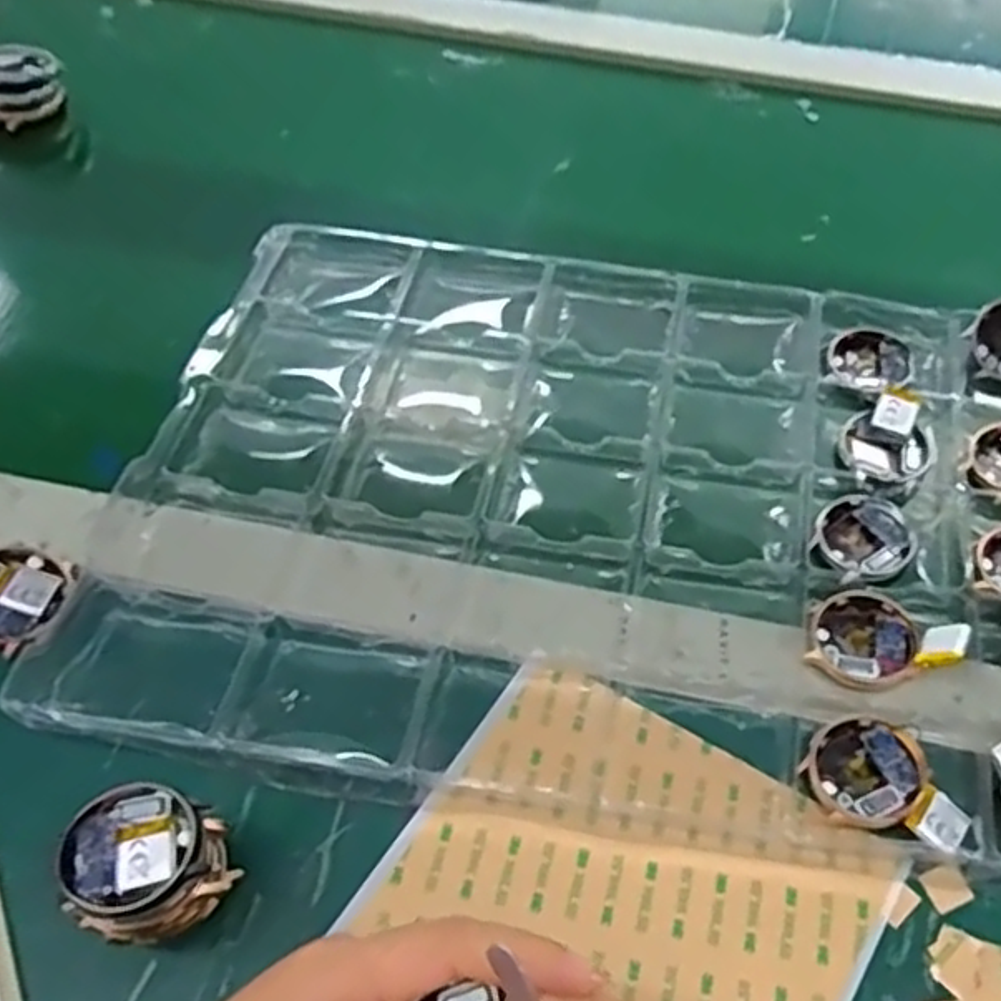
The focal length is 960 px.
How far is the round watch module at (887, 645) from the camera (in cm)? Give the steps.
Endpoints: (810, 608), (959, 662)
Actual span ≈ 6.5 cm
Apparent span = √((959 − 810)² + (662 − 608)²) = 158 px
Depth = focal length × actual span / apparent span = 960 × 6.5 / 158 = 39.5 cm
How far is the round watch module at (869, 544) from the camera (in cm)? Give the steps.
Endpoints: (810, 544), (917, 544)
Actual span ≈ 4.8 cm
Apparent span = 917 − 810 = 107 px
Depth = focal length × actual span / apparent span = 960 × 4.8 / 107 = 43.1 cm
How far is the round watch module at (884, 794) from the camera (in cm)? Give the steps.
Endpoints: (797, 768), (971, 820)
Actual span ≈ 6.9 cm
Apparent span = √((971 − 797)² + (820 − 768)²) = 182 px
Depth = focal length × actual span / apparent span = 960 × 6.9 / 182 = 36.4 cm
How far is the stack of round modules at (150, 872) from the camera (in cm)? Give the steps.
Endpoints: (55, 870), (243, 870)
Actual span ≈ 6.5 cm
Apparent span = 243 − 55 = 188 px
Depth = focal length × actual span / apparent span = 960 × 6.5 / 188 = 33.2 cm
